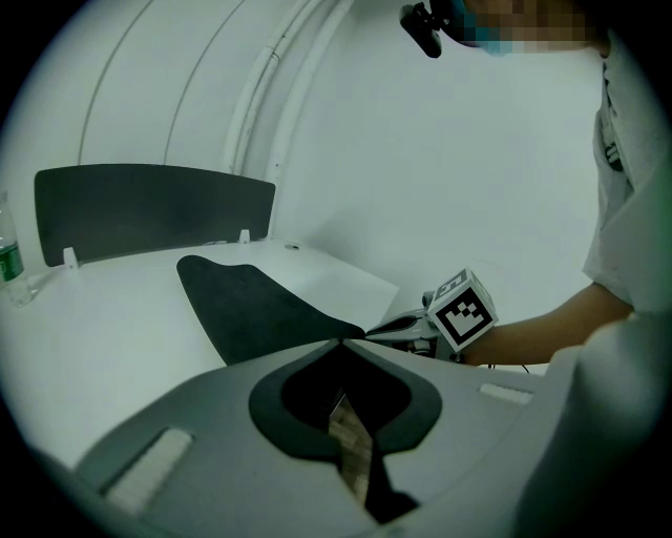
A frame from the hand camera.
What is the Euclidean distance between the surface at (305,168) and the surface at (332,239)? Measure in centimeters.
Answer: Between the surface at (305,168) and the surface at (332,239), the distance is 42.1 cm.
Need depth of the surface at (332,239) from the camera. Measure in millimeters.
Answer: In camera coordinates, the surface at (332,239) has a depth of 767 mm.
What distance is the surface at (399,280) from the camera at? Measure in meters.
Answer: The surface at (399,280) is at a depth of 0.645 m.
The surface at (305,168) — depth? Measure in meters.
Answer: In camera coordinates, the surface at (305,168) has a depth of 0.768 m.
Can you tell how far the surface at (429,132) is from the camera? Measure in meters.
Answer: From the viewpoint of this photo, the surface at (429,132) is 0.468 m away.
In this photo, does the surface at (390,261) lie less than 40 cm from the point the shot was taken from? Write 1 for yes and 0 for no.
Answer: 0
